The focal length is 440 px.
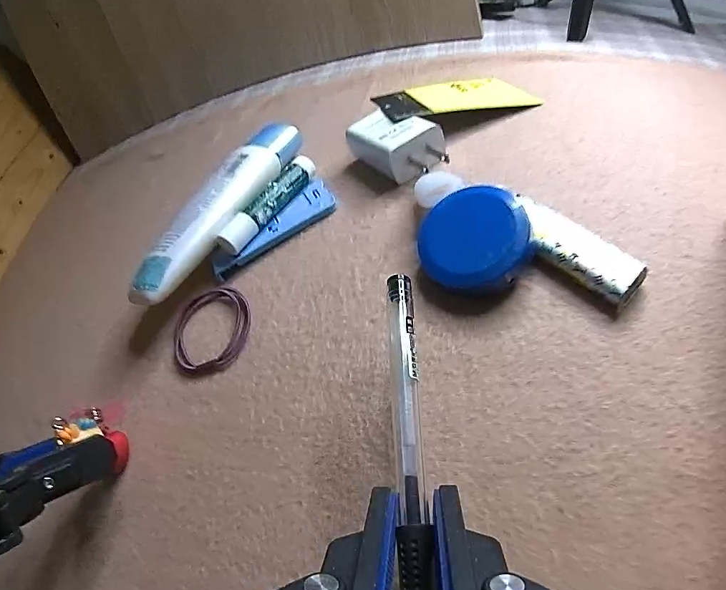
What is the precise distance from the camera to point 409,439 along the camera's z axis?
5.03 inches

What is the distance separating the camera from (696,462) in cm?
11.2

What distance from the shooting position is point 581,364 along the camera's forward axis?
0.148 meters

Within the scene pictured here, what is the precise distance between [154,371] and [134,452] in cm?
4.6

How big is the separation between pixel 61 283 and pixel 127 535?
0.271 meters

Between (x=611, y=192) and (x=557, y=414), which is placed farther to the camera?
(x=611, y=192)

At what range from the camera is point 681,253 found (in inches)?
6.30

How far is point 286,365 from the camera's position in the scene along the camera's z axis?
19.3 centimetres

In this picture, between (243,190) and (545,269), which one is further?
(243,190)

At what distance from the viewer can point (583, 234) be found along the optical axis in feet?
0.557

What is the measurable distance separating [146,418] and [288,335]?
0.091m

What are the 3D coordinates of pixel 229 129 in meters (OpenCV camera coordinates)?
(-0.121, -0.152, 0.368)

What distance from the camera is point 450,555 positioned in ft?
0.260

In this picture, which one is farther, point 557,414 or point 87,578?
point 87,578

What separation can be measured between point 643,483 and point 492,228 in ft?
0.371

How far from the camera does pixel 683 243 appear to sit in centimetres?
16.3

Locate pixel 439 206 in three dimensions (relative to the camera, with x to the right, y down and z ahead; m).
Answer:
(0.033, -0.040, 0.191)

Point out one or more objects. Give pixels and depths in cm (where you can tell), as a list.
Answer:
- clear pen [409, 376]
- patterned tube [586, 260]: 16.2 cm
- green-white tube [268, 205]: 24.1 cm
- blue round lid [473, 238]: 17.6 cm
- yellow card [467, 97]: 25.7 cm
- white charger [394, 140]: 22.7 cm
